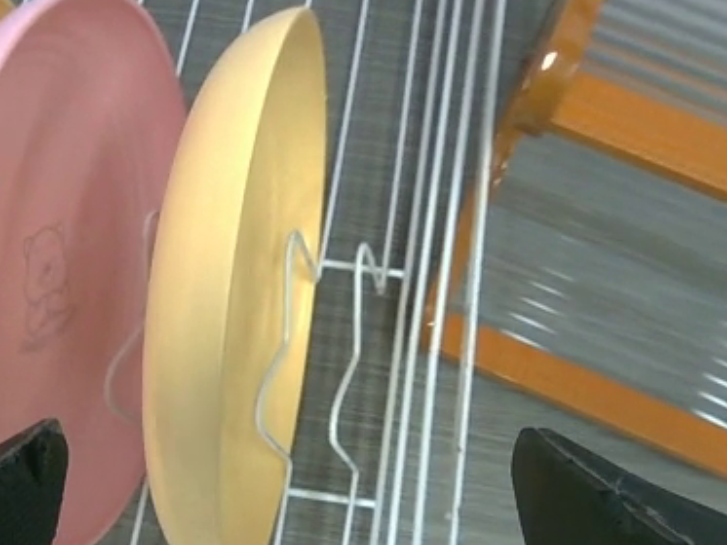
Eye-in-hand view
Q: distance from fingertips to the pink plate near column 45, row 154?
[A] 82 millimeters
[B] 164 millimeters
[C] 21 millimeters
[D] 41 millimeters
A: B
